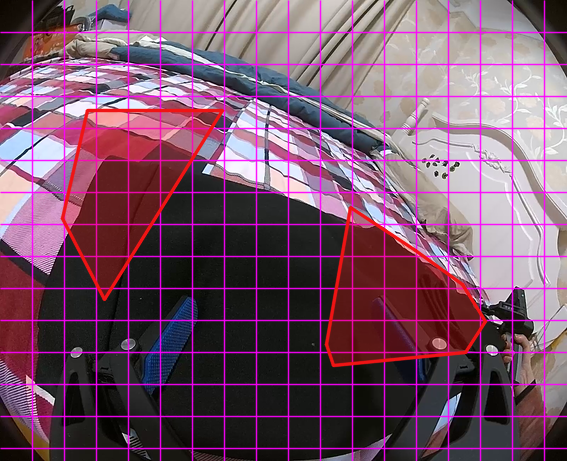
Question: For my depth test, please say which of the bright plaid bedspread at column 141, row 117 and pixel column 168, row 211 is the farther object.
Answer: The bright plaid bedspread at column 141, row 117, by depth.

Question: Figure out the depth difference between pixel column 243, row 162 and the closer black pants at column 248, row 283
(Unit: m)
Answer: My estimate is 0.14 metres.

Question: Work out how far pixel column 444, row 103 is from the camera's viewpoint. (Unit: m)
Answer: Its depth is about 0.97 metres.

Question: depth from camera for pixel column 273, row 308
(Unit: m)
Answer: Somewhere near 0.12 metres.

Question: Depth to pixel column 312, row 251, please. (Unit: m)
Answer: Looks like 0.16 metres.

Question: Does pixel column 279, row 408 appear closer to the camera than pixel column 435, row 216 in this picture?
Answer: yes

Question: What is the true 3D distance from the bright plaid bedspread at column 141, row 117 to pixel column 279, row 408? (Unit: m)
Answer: approx 0.34 metres

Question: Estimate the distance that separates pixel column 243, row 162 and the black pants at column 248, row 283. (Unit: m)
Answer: Straight line: 0.19 metres.

